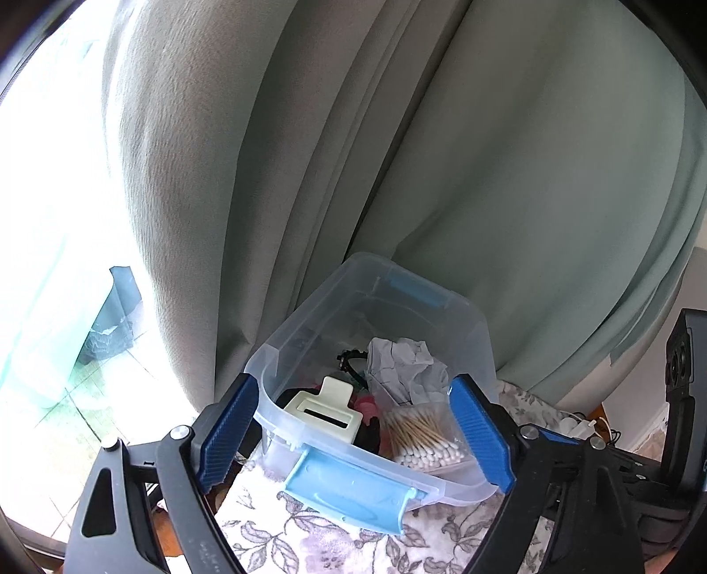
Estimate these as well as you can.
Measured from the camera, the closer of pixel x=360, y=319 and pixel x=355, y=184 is pixel x=355, y=184.
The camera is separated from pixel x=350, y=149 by 28.3 centimetres.
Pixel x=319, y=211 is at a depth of 32.0 centimetres.
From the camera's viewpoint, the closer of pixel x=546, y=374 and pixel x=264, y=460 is pixel x=264, y=460.
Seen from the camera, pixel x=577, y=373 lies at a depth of 38.2 centimetres.
